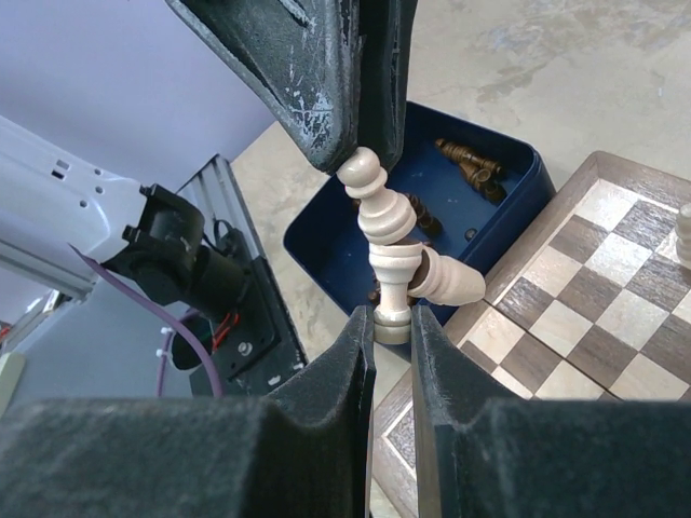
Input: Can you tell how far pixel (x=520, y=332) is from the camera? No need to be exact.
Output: roughly 30 centimetres
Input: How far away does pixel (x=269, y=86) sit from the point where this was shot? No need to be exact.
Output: roughly 13 centimetres
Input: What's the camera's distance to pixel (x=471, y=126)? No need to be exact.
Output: roughly 38 centimetres
